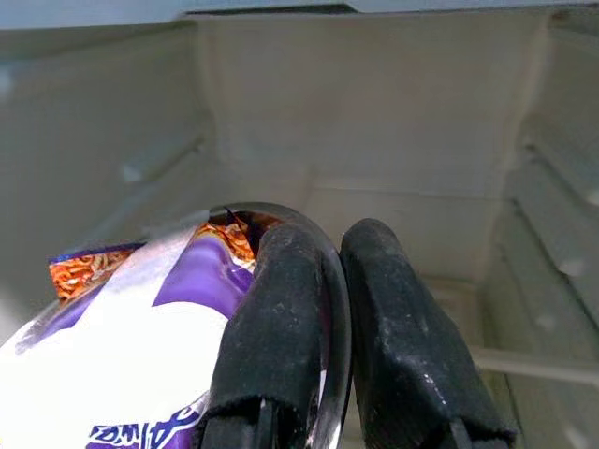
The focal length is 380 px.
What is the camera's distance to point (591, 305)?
0.279 metres

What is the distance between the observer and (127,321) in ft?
0.340

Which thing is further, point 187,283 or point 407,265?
point 187,283

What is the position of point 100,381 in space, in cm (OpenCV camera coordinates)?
(-5.0, 4.1, 9.6)

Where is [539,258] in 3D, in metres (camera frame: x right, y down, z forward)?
(0.229, 0.036, 0.355)

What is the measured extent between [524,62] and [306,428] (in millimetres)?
393

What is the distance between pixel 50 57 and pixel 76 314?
0.645 ft

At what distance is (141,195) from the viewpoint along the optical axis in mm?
339

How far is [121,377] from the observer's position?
0.309ft

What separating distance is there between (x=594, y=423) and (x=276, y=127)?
37.5cm

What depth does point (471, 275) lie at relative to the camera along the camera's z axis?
487 millimetres

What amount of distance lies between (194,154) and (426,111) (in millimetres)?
247

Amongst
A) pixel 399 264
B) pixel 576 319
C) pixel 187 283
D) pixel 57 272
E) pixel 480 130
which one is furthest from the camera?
pixel 480 130

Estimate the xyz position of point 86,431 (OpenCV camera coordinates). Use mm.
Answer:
(-49, 49, 87)

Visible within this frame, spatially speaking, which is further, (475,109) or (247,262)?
(475,109)

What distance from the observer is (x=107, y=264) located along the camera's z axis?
139 millimetres

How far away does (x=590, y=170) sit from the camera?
289 millimetres

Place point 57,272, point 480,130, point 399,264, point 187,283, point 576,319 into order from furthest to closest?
point 480,130 → point 576,319 → point 57,272 → point 187,283 → point 399,264

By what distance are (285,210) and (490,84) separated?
12.40 inches

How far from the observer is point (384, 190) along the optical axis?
0.439 m

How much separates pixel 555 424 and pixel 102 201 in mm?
418

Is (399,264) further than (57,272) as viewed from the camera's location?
No

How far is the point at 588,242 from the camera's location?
28.6 cm
